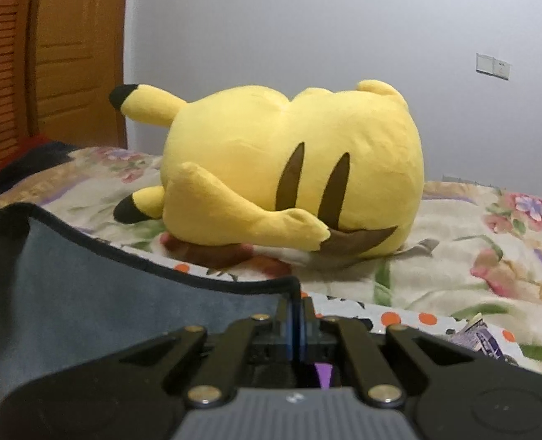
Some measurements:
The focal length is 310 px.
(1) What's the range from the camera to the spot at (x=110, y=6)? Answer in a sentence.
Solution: It's about 128.5 cm away.
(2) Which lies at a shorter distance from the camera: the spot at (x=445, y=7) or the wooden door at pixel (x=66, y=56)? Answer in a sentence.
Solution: The nearer one is the spot at (x=445, y=7).
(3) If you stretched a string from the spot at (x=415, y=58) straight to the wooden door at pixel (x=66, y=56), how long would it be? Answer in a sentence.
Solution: It comes to 170.3 cm.
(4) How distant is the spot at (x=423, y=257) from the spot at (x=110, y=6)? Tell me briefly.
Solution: Approximately 197.1 cm.
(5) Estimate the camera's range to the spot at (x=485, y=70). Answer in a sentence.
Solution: It's about 101.0 cm away.
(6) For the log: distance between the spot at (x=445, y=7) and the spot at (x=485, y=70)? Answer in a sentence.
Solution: It's about 34.5 cm.
